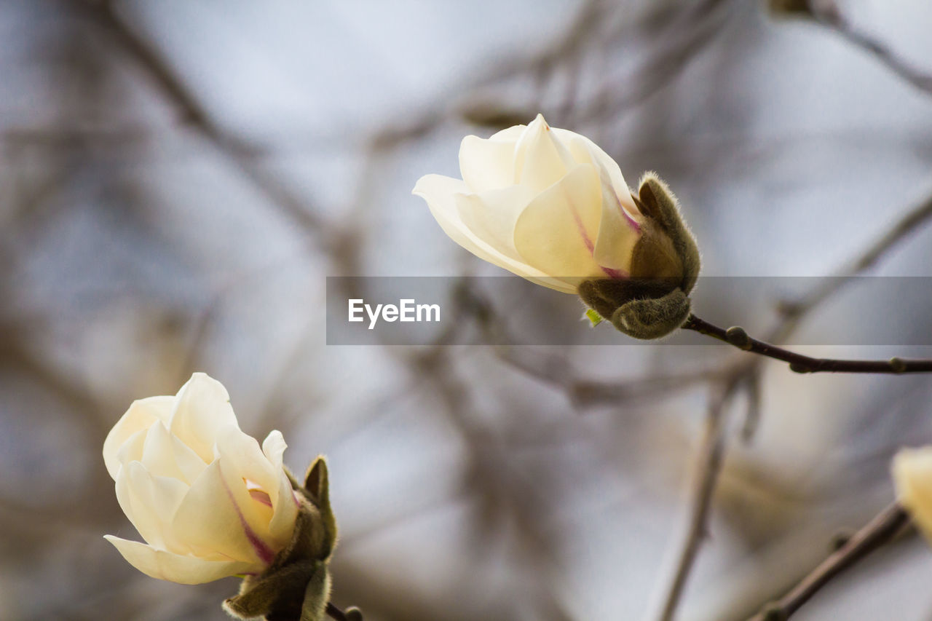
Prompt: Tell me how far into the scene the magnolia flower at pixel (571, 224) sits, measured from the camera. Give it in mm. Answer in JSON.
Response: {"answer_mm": 198}

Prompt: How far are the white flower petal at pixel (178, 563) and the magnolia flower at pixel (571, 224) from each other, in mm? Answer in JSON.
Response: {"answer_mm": 97}

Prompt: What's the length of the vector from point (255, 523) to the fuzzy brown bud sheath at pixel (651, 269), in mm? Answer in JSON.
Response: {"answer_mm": 92}

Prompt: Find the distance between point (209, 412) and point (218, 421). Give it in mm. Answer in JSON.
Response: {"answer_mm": 3}

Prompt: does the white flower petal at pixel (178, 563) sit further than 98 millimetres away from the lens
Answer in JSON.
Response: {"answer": true}

